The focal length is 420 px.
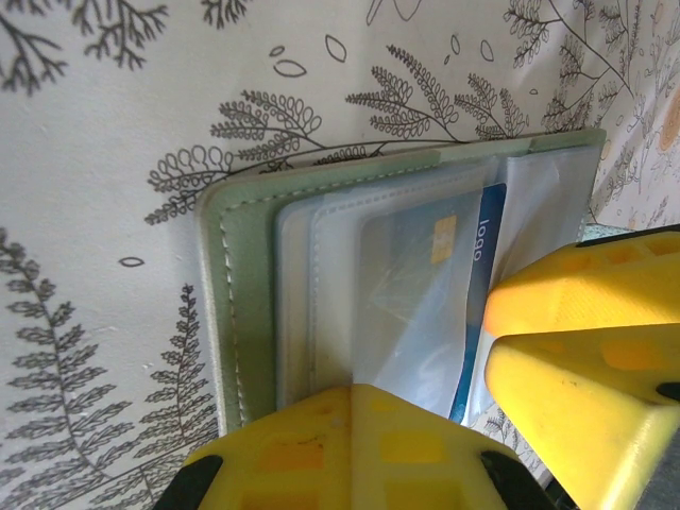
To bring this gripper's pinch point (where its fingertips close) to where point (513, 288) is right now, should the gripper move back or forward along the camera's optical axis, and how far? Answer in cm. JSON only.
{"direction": "forward", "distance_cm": 3.1}

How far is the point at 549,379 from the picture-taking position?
0.285ft

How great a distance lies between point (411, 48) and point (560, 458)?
9.2 centimetres

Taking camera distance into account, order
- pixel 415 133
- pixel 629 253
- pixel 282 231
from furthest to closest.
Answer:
pixel 629 253
pixel 415 133
pixel 282 231

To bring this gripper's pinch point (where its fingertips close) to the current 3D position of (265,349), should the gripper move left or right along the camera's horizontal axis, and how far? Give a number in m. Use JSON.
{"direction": "left", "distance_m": 0.017}

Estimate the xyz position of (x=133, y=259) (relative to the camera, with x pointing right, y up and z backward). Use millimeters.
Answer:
(-31, -1, -61)

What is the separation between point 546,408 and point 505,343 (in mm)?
17

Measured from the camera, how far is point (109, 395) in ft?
0.216

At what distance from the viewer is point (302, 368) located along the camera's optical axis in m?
0.085

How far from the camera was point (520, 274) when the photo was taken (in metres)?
0.130

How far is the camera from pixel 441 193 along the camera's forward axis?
99 mm

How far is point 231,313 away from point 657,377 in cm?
7.8

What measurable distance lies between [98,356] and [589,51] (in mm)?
163

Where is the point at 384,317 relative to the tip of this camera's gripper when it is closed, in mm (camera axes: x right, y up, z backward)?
(8, 20, -3)

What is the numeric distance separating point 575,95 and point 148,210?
0.142 meters

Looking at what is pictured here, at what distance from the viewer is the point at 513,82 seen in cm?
11.2

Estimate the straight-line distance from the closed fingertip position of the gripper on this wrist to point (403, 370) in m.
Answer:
0.021

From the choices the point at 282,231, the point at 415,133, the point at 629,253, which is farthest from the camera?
the point at 629,253

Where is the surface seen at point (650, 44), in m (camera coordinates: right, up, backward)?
(0.127, 0.087, -0.170)

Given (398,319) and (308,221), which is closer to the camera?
(308,221)

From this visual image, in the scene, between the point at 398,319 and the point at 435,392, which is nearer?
the point at 398,319

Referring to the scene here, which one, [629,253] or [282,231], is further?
[629,253]

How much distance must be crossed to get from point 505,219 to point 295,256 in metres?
0.076

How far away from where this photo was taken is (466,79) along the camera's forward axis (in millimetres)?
99

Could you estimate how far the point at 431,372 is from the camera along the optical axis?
0.391ft

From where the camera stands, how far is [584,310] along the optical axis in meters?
0.117

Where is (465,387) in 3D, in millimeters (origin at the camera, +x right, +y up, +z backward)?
(41, -44, -137)
